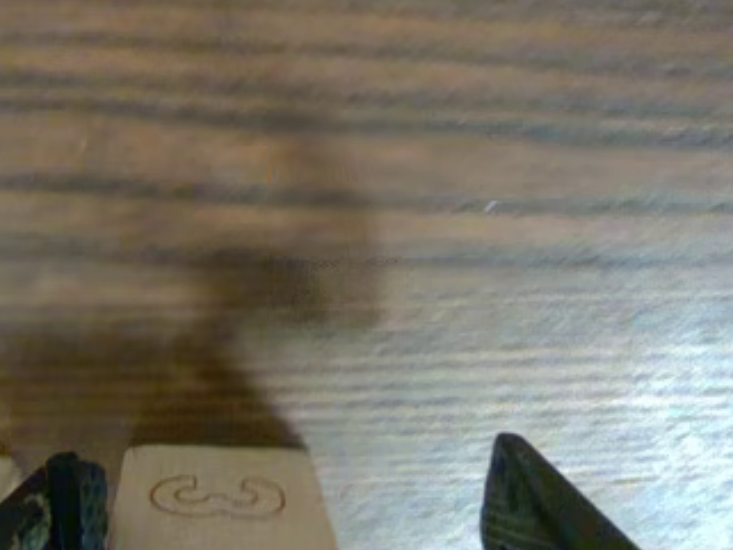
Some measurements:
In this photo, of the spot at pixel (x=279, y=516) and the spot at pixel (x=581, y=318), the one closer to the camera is the spot at pixel (x=279, y=516).
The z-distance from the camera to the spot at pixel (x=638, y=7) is 11.4 centimeters.
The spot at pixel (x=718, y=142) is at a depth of 12.3 centimeters.
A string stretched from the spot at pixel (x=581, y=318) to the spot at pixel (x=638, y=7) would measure 4.9 centimeters.
